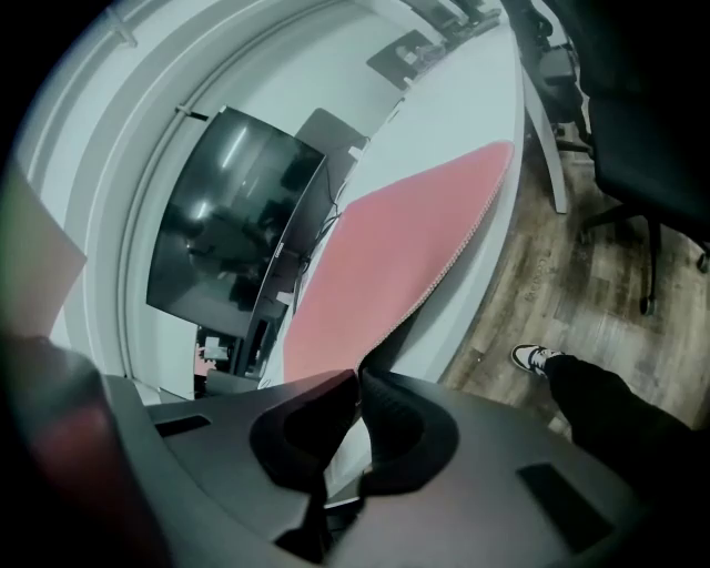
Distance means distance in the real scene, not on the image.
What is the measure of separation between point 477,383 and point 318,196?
100.4 cm

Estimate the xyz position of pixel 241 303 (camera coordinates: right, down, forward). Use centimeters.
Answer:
(-34.7, 4.7, 44.3)

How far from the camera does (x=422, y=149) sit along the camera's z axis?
0.699ft

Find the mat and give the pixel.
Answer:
(387, 266)

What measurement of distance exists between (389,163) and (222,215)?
43.4 cm

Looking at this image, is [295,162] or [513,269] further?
[513,269]

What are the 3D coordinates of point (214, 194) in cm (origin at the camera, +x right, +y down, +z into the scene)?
(-37.7, -24.5, 33.2)

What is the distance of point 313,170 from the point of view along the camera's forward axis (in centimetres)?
41.8

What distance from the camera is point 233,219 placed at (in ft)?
1.22

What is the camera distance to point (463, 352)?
0.71 metres

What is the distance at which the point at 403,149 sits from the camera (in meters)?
0.27

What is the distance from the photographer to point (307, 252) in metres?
0.53

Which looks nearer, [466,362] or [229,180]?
[229,180]

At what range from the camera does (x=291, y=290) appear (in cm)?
60.8

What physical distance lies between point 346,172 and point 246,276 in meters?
0.51

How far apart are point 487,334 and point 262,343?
176.1 cm

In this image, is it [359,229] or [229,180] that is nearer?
[359,229]

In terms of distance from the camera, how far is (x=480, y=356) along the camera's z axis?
0.64 metres
